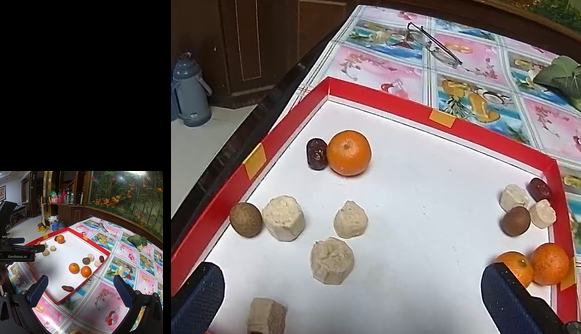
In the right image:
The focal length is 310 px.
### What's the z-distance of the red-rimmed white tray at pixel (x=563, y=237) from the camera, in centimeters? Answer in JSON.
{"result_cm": 21.7}

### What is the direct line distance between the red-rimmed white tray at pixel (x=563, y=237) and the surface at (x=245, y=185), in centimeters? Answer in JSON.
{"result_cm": 25.3}

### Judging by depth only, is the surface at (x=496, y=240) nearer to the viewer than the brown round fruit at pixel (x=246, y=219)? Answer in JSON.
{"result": false}

